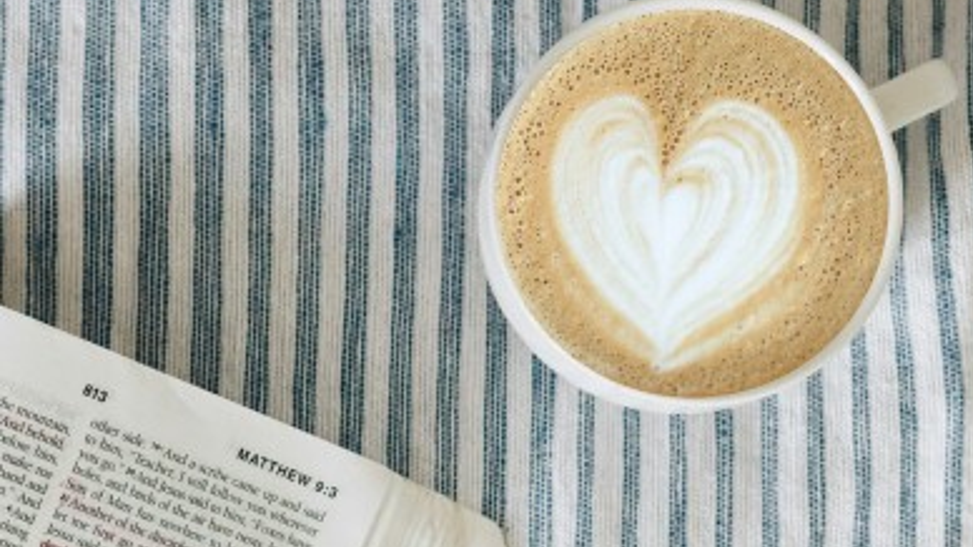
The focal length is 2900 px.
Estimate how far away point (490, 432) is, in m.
0.62
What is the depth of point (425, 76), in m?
0.62
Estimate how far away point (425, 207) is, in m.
0.62
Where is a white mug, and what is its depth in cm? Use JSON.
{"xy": [878, 111], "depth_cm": 58.3}
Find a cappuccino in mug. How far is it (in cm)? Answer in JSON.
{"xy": [690, 201], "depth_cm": 58.0}
